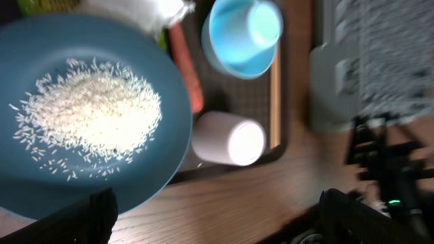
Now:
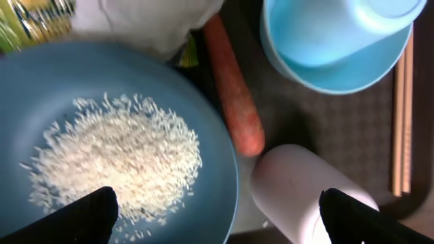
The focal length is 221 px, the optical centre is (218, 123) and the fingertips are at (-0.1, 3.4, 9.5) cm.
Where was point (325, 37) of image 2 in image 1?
[238, 43]
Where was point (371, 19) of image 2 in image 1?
[259, 37]
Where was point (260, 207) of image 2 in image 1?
[198, 152]
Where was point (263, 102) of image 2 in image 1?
[201, 81]
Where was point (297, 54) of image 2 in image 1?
[223, 52]
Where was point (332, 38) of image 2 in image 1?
[241, 44]
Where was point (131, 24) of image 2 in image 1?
[127, 11]
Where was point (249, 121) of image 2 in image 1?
[195, 89]
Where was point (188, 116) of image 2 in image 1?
[156, 82]
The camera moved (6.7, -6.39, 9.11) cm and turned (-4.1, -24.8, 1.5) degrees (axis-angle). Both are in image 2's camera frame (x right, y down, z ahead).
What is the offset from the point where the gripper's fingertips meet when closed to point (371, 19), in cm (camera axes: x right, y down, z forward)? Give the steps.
Match in image 1: (259, 37)
Lens distortion: small, but the point shifts too little to triangulate reliably
Depth: about 12.2 cm
Right of the camera: about 8.6 cm
Down from the camera: about -5.8 cm
From the fingertips = (right, down, depth) - fingertips = (8.6, -5.8, 12.2) - (-0.1, 3.4, 9.5) = (8.7, -9.2, 2.7) cm
Between the fingers? no
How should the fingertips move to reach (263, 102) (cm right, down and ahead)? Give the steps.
Match in image 1: (201, 81)
Lens distortion: small
Corrected for the turn = (201, 81) rotated by (4.1, 24.8, -1.5) degrees = (299, 60)
Parallax in y = 60 - 102 = -42 px
Pixels from centre = 60 - 123 = -63 px
Depth = (focal length * move down - pixels from centre * move ahead) / parallax = (221 * (-6.39) - (-63) * 9.11) / (-42) = (-1412.19 - (-573.93)) / (-42) = -838.26 / (-42) = 20.0 cm
Right of the camera = (x - centre x) * depth / focal length = (263 - 218) * 20.0 / 221 = 4.1 cm
Down from the camera = (y - centre y) * depth / focal length = (102 - 123) * 20.0 / 221 = -1.9 cm
From the fingertips = (right, down, depth) - fingertips = (4.1, -1.9, 20.0) - (-0.1, 3.4, 9.5) = (4.2, -5.3, 10.5) cm
Between the fingers? no
